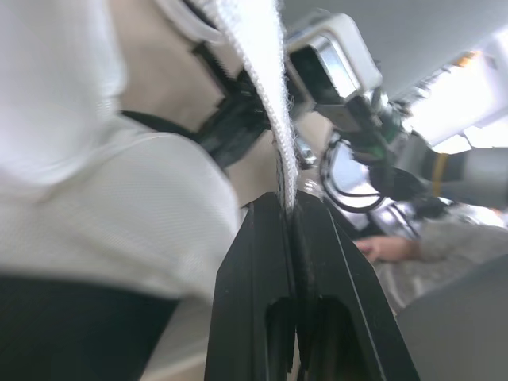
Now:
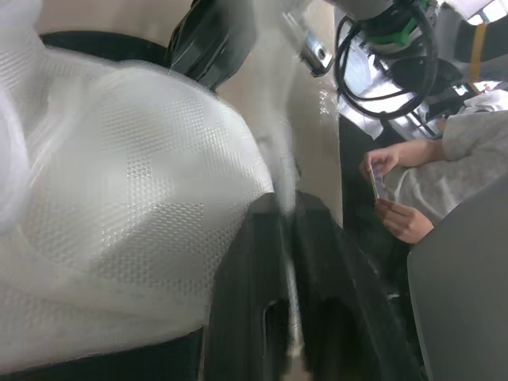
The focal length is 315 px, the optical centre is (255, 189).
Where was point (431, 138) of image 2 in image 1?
[412, 238]
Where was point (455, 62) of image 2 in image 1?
[420, 178]
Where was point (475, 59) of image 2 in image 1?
[436, 179]
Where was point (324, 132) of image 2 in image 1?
hidden
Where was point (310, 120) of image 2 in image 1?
hidden
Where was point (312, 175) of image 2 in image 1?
hidden
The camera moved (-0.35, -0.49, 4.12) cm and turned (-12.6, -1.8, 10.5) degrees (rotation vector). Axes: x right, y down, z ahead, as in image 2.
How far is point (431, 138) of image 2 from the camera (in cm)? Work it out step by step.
Match in image 1: (412, 238)
Lens distortion: small
Corrected for the turn = (412, 238) rotated by (12.6, 1.8, -10.5) degrees = (425, 138)
Parallax in x = 425 - 431 = -6 px, too small to triangulate
Estimated depth ≈ 88.2 cm
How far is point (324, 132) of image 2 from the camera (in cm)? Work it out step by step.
Match in image 1: hidden, so can't triangulate
Estimated depth ≈ 30.5 cm
